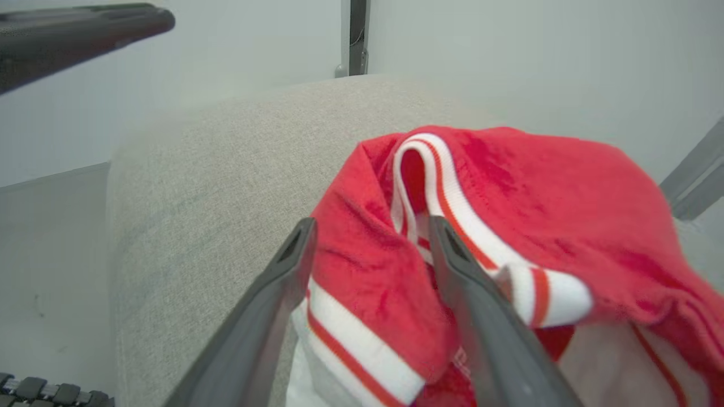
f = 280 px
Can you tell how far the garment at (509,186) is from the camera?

about 11.3 cm

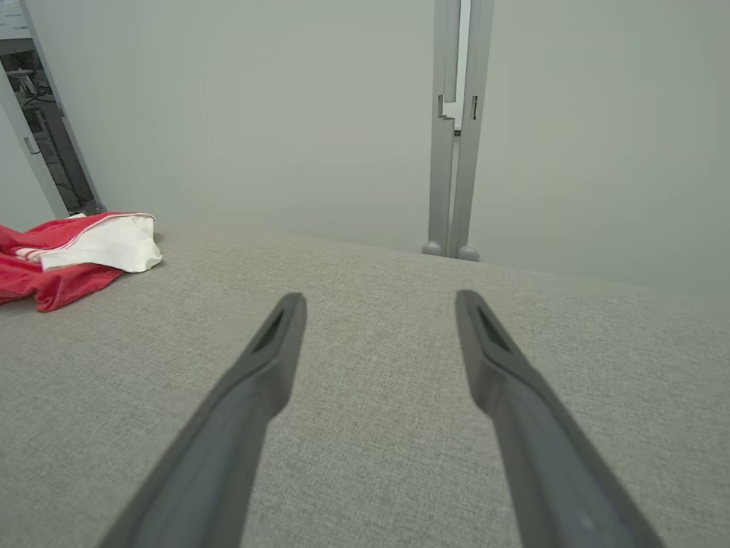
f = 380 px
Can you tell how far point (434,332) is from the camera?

about 29.5 cm

